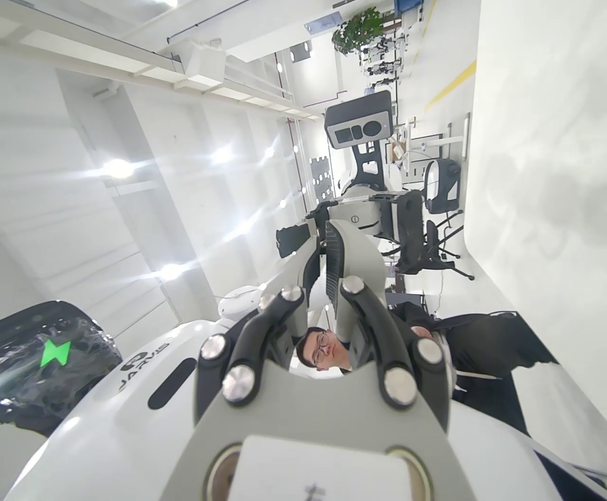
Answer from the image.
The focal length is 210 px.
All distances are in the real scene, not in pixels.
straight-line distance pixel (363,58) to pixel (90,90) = 586 centimetres
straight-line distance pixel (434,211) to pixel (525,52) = 226 centimetres
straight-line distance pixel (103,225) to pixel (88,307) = 108 centimetres
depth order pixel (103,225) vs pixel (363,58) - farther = pixel (363,58)
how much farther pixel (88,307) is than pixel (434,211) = 35 centimetres
